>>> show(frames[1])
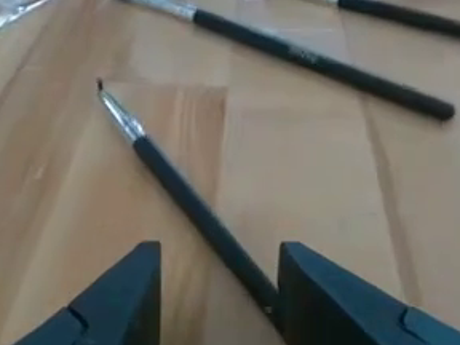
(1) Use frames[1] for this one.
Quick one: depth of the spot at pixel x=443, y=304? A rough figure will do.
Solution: It's about 12 cm away.
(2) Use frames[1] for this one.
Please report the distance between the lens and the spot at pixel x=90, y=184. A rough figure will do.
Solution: Somewhere near 14 cm.
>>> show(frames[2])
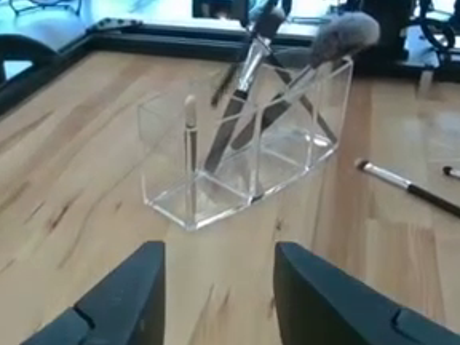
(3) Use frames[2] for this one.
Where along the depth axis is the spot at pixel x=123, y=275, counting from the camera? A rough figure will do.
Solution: Roughly 9 cm from the viewpoint.
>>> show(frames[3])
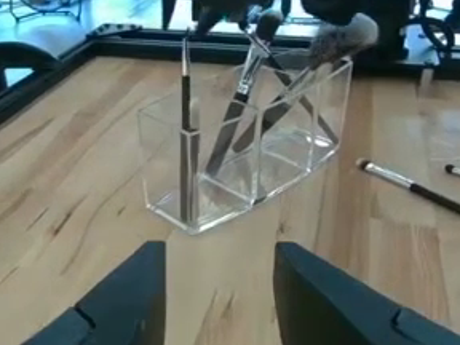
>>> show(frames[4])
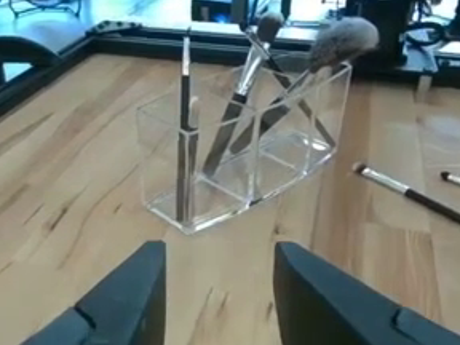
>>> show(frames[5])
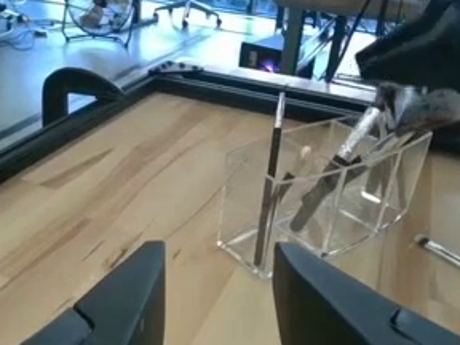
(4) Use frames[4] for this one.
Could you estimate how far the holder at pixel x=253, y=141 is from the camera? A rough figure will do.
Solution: It's 39 cm away.
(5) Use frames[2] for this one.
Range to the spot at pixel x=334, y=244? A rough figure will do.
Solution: Roughly 35 cm.
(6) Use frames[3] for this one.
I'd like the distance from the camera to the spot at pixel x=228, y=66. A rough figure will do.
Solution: Roughly 66 cm.
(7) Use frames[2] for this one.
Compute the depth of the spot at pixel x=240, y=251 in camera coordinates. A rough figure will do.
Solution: 35 cm.
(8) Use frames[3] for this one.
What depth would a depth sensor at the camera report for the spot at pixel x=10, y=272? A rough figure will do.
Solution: About 32 cm.
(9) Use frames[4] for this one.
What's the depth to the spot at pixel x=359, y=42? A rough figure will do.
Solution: Its depth is about 38 cm.
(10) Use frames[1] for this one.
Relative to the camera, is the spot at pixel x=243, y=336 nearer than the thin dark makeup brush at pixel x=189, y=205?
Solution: Yes.
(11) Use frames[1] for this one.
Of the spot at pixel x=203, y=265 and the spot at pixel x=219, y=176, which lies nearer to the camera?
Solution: The spot at pixel x=203, y=265 is in front.
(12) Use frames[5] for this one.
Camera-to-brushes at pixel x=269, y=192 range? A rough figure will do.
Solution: 36 cm.
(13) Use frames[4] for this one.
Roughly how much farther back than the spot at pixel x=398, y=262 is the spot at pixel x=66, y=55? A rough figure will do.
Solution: It's 28 cm farther away.
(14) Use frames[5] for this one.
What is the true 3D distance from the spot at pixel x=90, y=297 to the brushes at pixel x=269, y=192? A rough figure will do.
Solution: Somewhere around 28 cm.
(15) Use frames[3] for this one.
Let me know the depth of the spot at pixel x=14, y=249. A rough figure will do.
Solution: Roughly 34 cm from the viewpoint.
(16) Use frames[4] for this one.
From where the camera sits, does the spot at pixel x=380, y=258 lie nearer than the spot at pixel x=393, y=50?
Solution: Yes.
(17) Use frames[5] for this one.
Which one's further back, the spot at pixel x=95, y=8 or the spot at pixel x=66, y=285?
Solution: The spot at pixel x=95, y=8.
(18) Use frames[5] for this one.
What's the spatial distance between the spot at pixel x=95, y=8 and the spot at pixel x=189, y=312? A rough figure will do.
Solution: About 431 cm apart.
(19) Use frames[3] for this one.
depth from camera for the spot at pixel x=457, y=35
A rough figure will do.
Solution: I'd say 66 cm.
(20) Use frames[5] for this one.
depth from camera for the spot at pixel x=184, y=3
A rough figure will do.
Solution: Roughly 449 cm.
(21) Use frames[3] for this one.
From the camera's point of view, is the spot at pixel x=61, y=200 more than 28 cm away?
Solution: Yes.
